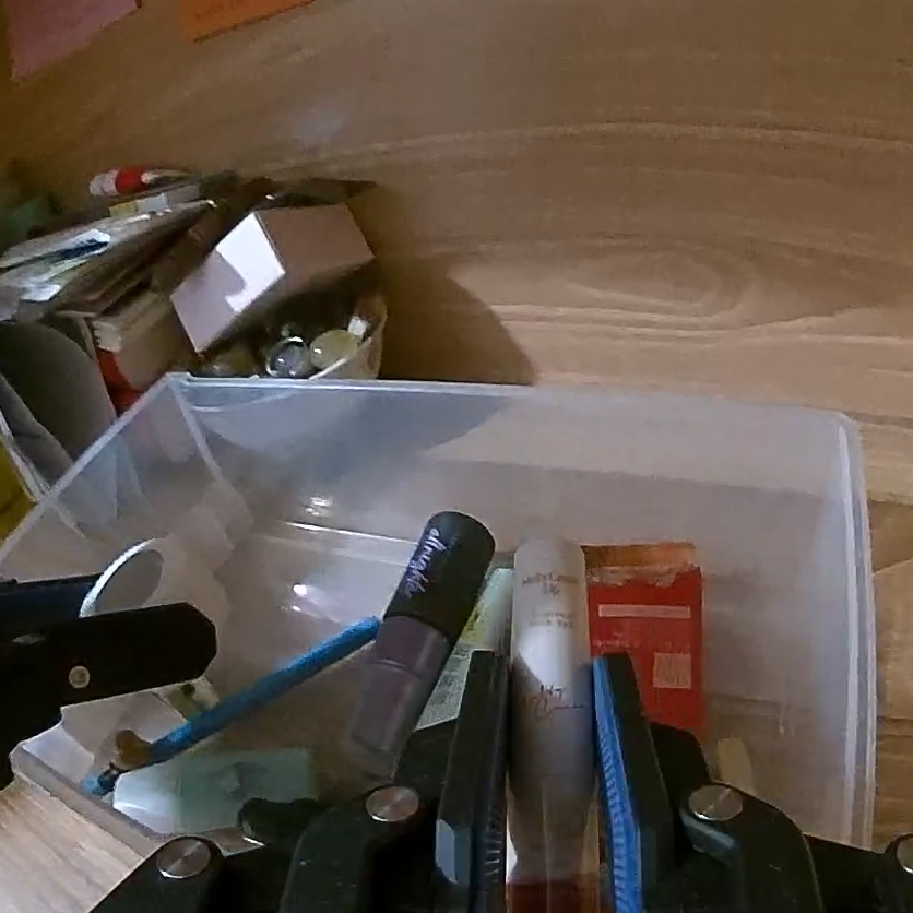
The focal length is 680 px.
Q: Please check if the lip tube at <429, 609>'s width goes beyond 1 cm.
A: Yes.
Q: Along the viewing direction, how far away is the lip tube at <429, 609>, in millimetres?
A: Estimated at 207 mm.
